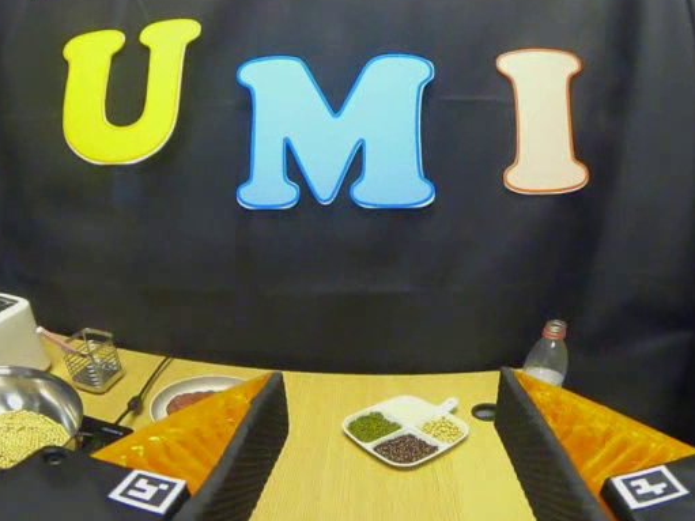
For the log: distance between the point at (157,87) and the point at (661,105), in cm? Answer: Around 97.4 cm, point to point.
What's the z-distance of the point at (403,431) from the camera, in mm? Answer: Its depth is about 612 mm.
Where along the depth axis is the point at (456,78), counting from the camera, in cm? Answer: Maybe 68.0 cm.
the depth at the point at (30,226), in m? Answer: Close to 0.790 m.
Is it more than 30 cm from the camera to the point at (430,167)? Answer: yep
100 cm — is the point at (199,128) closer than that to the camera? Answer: yep
